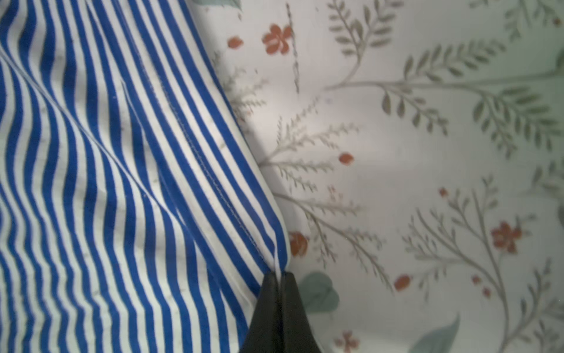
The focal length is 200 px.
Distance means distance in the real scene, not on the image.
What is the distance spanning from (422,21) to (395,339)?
0.146m

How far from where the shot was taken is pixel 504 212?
0.301 ft

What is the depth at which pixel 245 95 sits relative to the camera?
10.5 centimetres

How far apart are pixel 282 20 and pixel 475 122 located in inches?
4.25

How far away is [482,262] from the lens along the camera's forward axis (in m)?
0.091

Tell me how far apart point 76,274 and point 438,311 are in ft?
0.594

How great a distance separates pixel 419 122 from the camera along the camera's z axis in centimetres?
9.7

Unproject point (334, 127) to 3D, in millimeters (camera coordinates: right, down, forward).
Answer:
(27, -21, 100)

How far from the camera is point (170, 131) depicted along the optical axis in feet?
0.335

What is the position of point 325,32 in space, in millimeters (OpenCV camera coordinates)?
(23, -68, 103)

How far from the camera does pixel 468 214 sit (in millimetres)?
93

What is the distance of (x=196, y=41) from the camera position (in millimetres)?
105

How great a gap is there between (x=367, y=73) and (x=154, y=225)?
132 millimetres

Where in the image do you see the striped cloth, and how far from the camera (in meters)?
(107,183), 0.104 meters

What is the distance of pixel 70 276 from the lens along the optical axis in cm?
10.3
